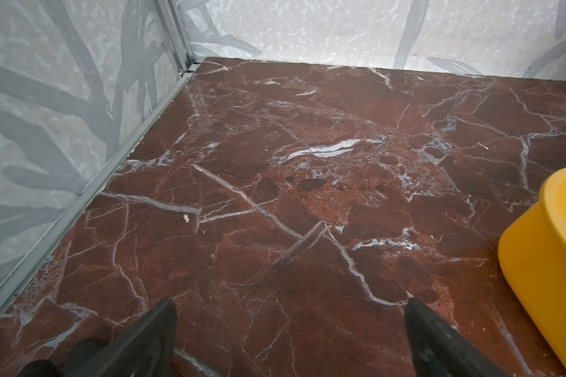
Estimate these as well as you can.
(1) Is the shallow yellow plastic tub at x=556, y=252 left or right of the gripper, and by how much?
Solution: Best guess: 5.8 inches to the right.
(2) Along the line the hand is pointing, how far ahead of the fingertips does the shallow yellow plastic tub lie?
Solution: Around 1.3 inches forward.
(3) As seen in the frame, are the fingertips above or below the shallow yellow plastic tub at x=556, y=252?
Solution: The fingertips appear below the shallow yellow plastic tub at x=556, y=252 in the frame.
